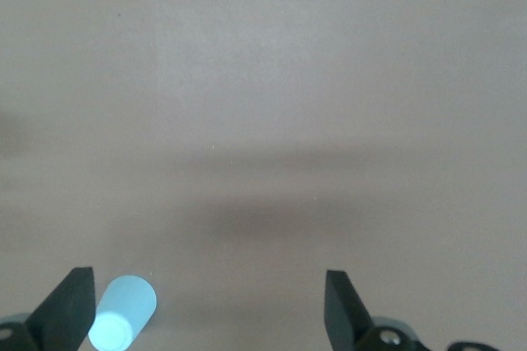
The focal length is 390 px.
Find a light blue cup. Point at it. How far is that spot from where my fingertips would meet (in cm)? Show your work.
Where the fingertips would meet: pixel (213, 278), depth ≈ 16.4 cm
Light blue cup: pixel (128, 303), depth ≈ 49.9 cm
Forward = object depth - fingertip depth = 49.9 - 16.4 = 33.5 cm
Right of the fingertips ≈ -13.2 cm
Down from the fingertips ≈ 15.5 cm
Total distance = √(forward² + right² + down²) = √(33.5² + (-13.2)² + 15.5²) = 39.2 cm
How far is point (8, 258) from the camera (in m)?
0.561
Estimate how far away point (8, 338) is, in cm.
10.4
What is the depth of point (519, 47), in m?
0.500
